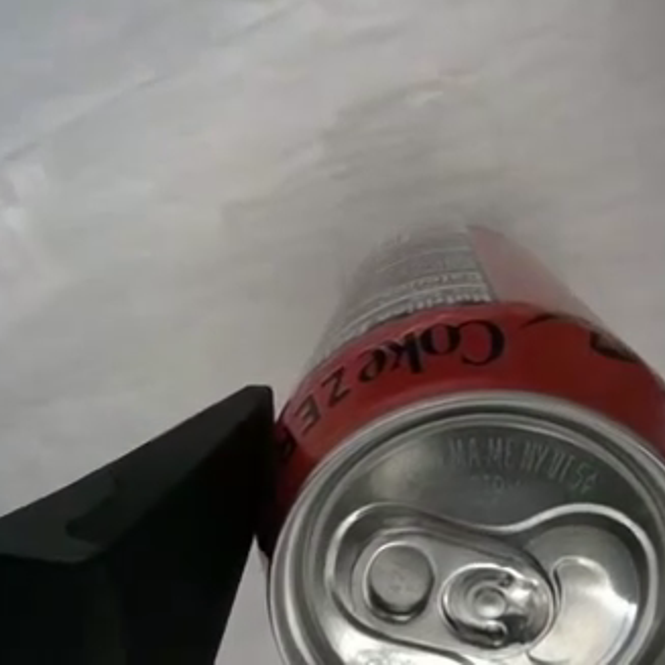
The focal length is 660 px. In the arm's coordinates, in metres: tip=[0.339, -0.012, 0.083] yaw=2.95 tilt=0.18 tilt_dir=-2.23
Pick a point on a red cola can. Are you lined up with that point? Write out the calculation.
Red cola can: at (485, 535)
Where the gripper would land: (444, 420)
Error right in the picture ≈ -0.001 m
Error up in the picture ≈ -0.001 m
Picture right, in the arm's axes = (cos(yaw), sin(yaw)) = (cos(2.95), sin(2.95)) = (-0.982, 0.190)
Picture up, in the arm's axes = (-sin(yaw), cos(yaw)) = (-0.190, -0.982)
Move = error right × picture right + error up × picture up = -0.001 × (-0.982, 0.190) + (-0.001) × (-0.190, -0.982) = (0.001, 0.001) m
New position = tip + move = (0.339, -0.012) + (0.001, 0.001) = (0.340, -0.011) m
Length of the move = √(0.001² + 0.001²) = 0.001 m
Lined up (within 0.02 m)? 0.001 < 0.02, so yes
